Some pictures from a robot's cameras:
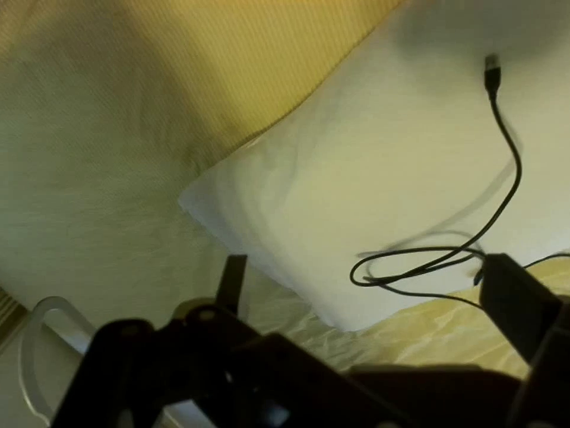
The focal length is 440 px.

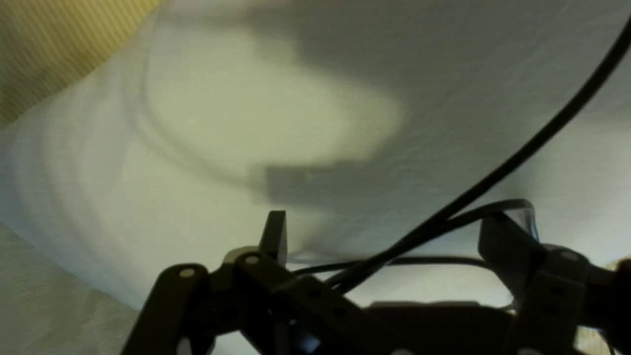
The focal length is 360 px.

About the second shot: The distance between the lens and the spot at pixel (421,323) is 0.090 m.
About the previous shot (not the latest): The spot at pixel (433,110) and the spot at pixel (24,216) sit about 0.910 m from each other.
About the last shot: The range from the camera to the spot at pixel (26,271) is 0.531 m.
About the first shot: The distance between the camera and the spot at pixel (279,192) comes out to 0.590 m.
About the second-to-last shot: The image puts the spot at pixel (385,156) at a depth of 0.506 m.
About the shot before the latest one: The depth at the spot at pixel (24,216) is 0.978 m.
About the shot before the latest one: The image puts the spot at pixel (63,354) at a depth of 1.296 m.
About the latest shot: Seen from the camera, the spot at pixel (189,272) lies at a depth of 0.106 m.
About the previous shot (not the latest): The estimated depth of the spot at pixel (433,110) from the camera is 0.462 m.
